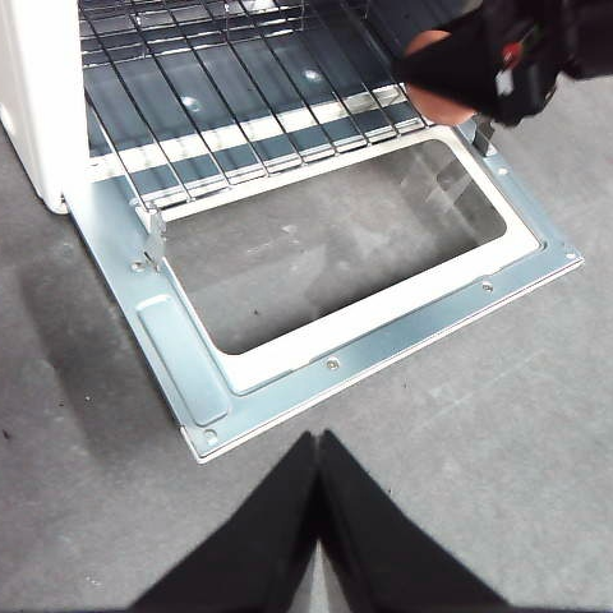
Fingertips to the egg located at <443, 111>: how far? 29.9 centimetres
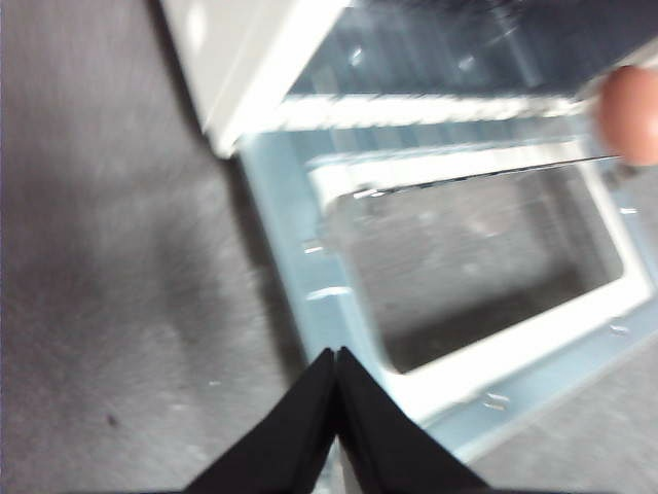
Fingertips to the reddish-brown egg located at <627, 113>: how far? 26.2 centimetres
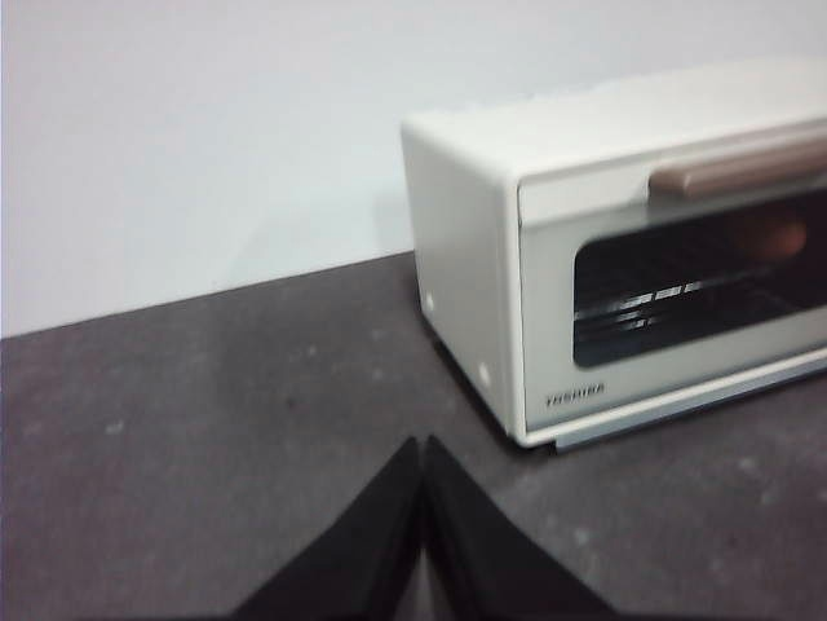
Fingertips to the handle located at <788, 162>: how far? 27.7 centimetres
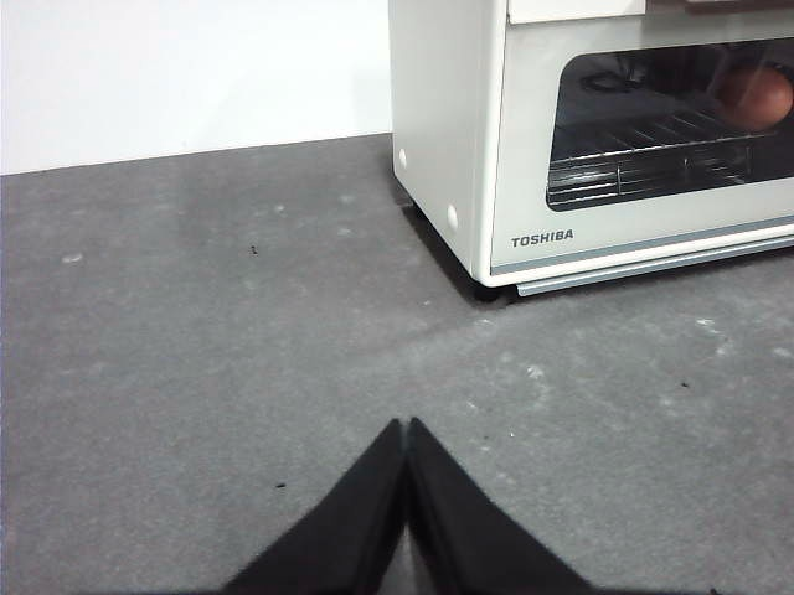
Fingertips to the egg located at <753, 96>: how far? 33.5 centimetres
